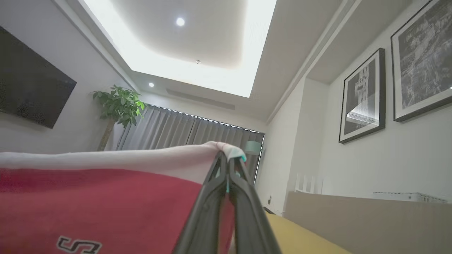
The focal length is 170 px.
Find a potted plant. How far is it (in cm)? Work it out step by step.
Pixel: (118, 105)
Endpoints: (101, 118), (141, 114)
Apparent size = √((141 − 101)² + (118 − 114)²) = 40 px
Real size ≈ 69.8 cm
Distance = focal length × real size ÷ apparent size = 170 × 69.8 ÷ 40 = 296.6 cm
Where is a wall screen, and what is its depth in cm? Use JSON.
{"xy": [31, 91], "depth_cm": 183.8}
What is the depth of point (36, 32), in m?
1.803
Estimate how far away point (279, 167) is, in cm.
203.1
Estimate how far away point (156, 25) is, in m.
2.268
